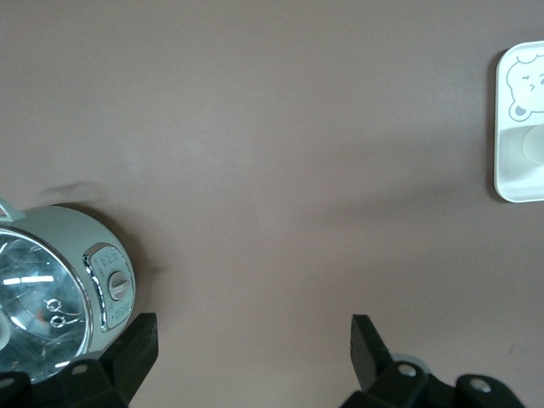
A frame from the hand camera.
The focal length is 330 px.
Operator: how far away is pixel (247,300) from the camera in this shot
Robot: 540 millimeters
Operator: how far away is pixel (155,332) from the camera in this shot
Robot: 161 millimeters
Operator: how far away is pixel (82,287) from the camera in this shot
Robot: 407 millimeters
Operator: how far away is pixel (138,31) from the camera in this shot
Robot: 478 millimeters
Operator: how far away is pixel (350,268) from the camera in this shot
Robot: 522 millimeters
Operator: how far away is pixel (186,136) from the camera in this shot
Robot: 500 millimeters
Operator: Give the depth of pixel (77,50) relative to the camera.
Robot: 487 millimeters
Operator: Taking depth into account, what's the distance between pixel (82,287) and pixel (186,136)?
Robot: 251 millimeters
